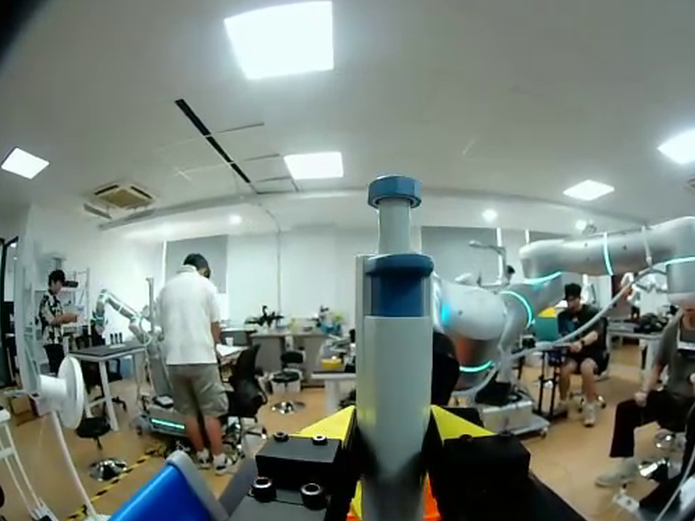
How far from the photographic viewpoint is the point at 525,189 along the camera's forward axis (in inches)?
141.01

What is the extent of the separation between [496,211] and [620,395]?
3.367 m

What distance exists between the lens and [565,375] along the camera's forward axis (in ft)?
6.478

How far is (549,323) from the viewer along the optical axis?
213.4 cm

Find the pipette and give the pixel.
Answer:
(394, 409)

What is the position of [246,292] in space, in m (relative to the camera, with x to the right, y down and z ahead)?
(-1.906, 0.555, 5.318)

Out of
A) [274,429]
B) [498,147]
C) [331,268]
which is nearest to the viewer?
[274,429]

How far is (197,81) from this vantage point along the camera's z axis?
157.5 cm

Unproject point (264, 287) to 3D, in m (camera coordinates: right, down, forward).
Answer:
(-1.538, 0.457, 5.315)

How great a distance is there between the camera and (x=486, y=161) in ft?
9.680

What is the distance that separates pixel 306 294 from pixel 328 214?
4.870ft

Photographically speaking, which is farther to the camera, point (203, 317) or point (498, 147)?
point (498, 147)

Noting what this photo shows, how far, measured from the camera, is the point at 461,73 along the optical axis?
5.350 ft

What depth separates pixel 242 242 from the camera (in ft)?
17.954

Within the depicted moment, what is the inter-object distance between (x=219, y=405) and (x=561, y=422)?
2795mm

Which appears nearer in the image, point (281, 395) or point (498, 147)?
point (498, 147)

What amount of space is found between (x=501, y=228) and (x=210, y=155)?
531.1 centimetres

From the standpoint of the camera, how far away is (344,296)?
5.193 meters
